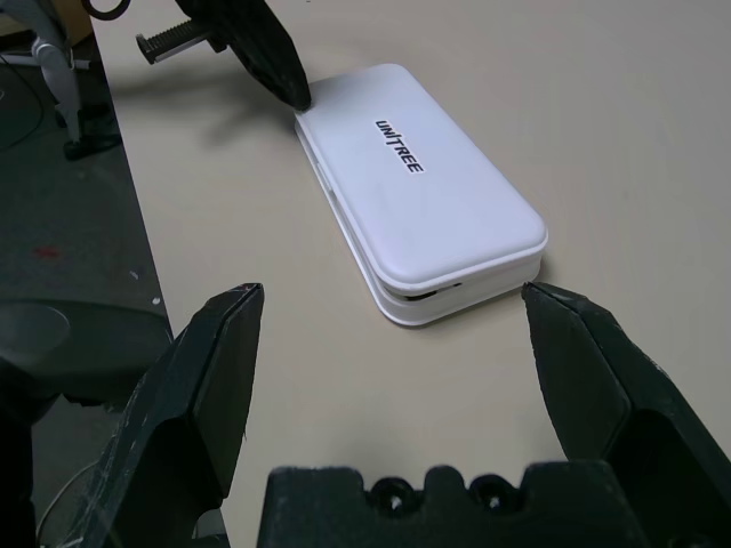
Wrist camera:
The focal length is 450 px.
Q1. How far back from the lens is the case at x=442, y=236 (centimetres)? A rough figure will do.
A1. 21 cm

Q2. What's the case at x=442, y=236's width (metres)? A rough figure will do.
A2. 0.09 m

